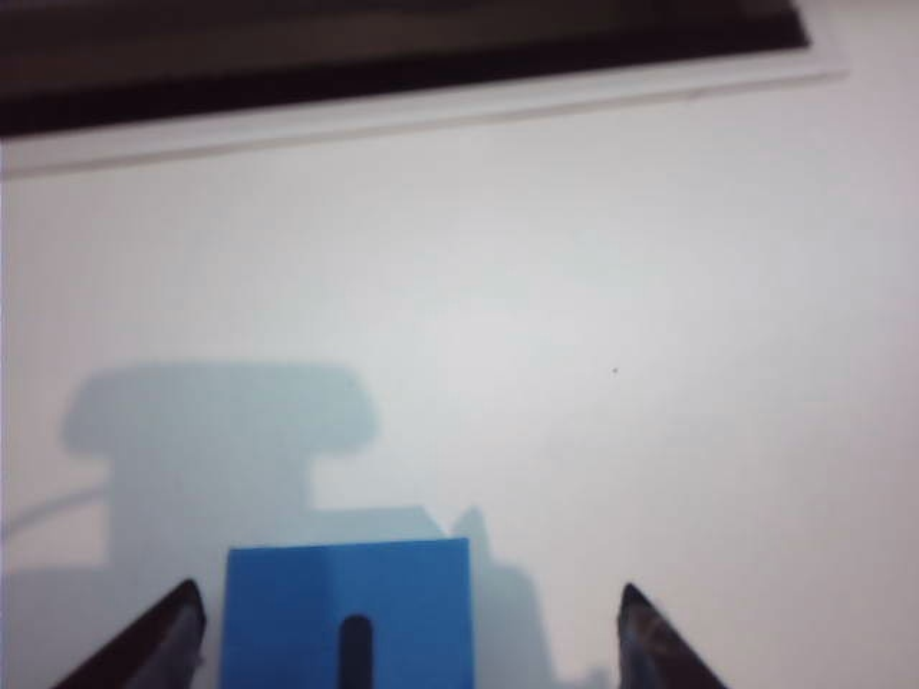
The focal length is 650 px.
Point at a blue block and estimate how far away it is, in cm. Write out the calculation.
Position in the image: (292, 596)
Edge pixels: (224, 614), (470, 614)
Apparent size = 470 − 224 = 246 px
True size ≈ 4.8 cm
Distance = focal length × true size ÷ apparent size = 650 × 4.8 ÷ 246 = 12.7 cm
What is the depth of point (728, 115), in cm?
23.8
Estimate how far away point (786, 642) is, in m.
0.181
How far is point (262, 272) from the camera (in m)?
0.205
